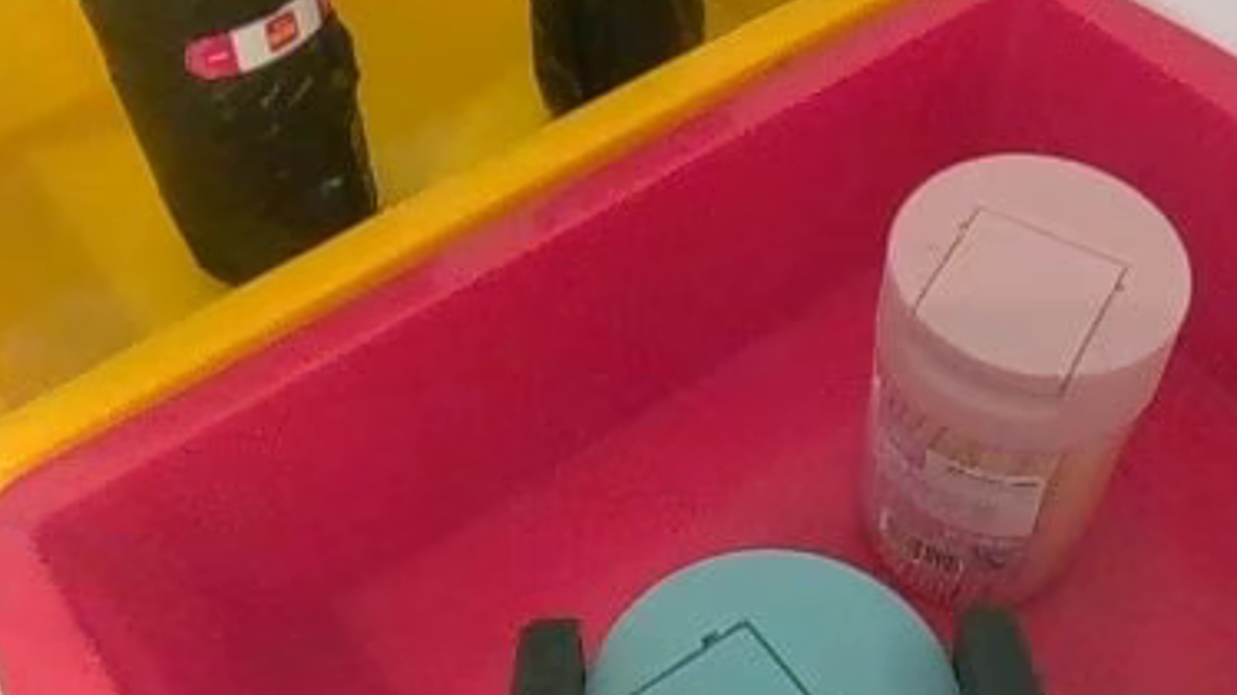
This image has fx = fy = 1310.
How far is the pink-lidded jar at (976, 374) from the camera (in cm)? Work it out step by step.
True span ≈ 4.5 cm
Edges: (876, 357), (1149, 405)
Span in the image = √((1149 − 876)² + (405 − 357)²) = 277 px
Depth = focal length × true span / span in the image = 1310 × 4.5 / 277 = 21.3 cm
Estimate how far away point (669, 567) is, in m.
0.266
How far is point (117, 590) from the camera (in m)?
0.212
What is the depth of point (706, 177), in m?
0.252
